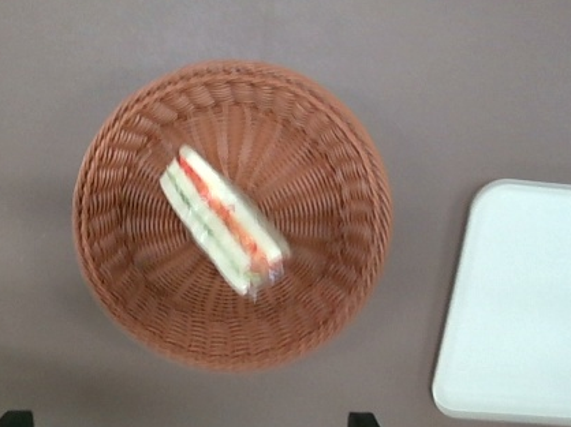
- Let me know whether the basket at column 123, row 285 exceeds 0.1 metres in width. (yes/no)
- Yes
- Between the sandwich at column 224, row 220 and the basket at column 123, row 285, which is nearer the lens?
- The sandwich
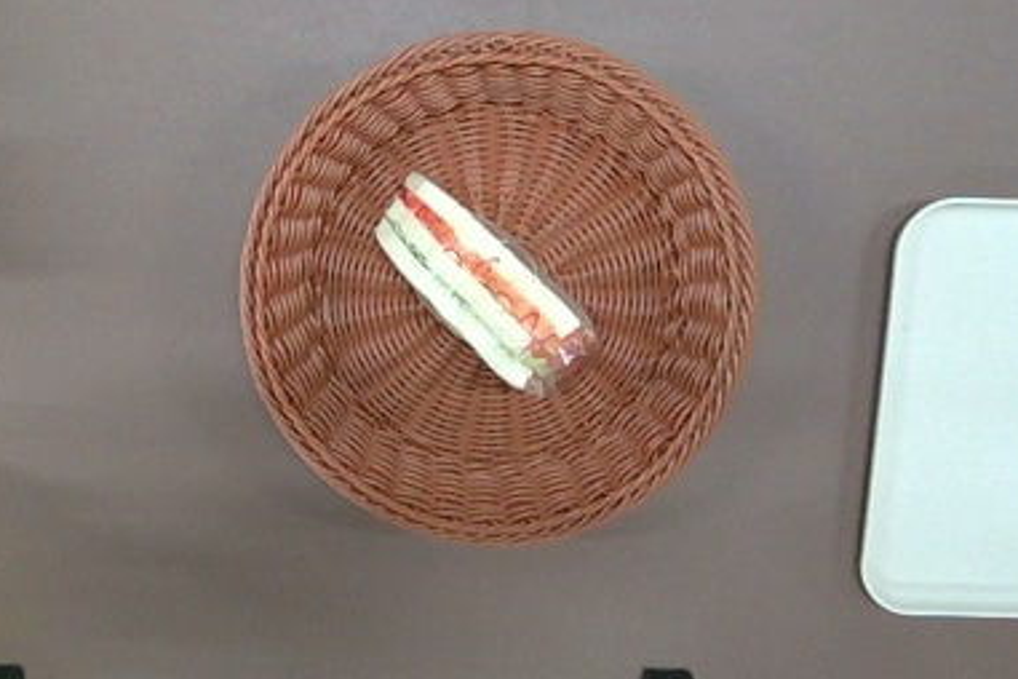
- Let me know whether the round reddish-brown wicker basket at column 332, row 391 exceeds 0.1 metres in width. (yes/no)
- Yes
- Between the round reddish-brown wicker basket at column 332, row 391 and the sandwich at column 479, row 282, which is nearer the lens?
- The sandwich
